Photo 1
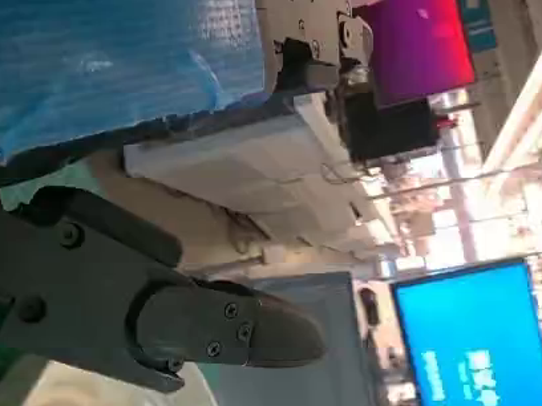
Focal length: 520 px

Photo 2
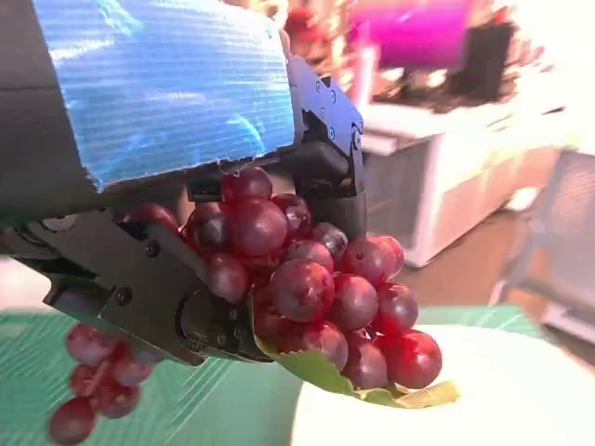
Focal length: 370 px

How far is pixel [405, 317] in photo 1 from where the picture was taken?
Looks like 144 cm.
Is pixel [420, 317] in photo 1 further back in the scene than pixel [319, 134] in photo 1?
no
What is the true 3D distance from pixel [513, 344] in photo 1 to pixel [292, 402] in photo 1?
Roughly 61 cm in a straight line.
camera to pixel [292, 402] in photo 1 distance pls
That's 114 cm.
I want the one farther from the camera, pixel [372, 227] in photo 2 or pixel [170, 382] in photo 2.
Pixel [372, 227] in photo 2 is the more distant one.
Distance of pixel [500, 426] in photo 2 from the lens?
Estimated at 29 cm.
